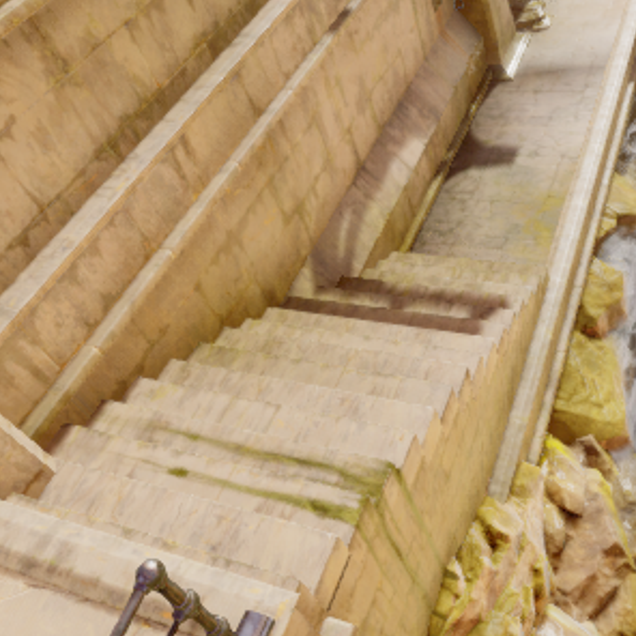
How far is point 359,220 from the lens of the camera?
9.15 meters

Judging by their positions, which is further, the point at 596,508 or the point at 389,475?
the point at 596,508

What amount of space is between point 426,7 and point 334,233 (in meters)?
4.47

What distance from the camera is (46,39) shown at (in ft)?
17.7

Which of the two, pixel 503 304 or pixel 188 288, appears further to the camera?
pixel 503 304

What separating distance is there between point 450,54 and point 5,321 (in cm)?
871

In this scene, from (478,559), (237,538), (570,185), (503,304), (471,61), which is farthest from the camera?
(471,61)

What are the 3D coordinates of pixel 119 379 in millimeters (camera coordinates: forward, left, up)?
(6151, 1639, -521)

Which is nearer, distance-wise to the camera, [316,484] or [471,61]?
[316,484]

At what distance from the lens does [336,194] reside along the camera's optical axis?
29.4ft

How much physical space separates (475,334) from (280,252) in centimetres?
247

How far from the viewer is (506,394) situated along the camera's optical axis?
7.36 metres

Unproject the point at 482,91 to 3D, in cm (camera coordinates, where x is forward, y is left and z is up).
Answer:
(1193, -297, 403)

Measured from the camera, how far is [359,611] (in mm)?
4527

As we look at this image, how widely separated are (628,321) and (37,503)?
824cm

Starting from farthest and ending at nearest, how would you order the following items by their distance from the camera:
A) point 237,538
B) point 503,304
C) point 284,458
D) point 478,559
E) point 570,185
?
1. point 570,185
2. point 503,304
3. point 478,559
4. point 284,458
5. point 237,538

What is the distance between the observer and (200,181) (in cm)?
671

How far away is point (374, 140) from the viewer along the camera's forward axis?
9.71 m

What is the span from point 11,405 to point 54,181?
1.71 meters

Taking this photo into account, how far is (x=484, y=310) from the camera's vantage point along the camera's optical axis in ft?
24.2

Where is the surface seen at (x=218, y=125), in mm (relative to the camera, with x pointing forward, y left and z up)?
(6820, 912, 1853)

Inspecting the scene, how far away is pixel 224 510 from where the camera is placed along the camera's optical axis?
4449 mm

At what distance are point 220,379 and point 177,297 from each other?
921 mm
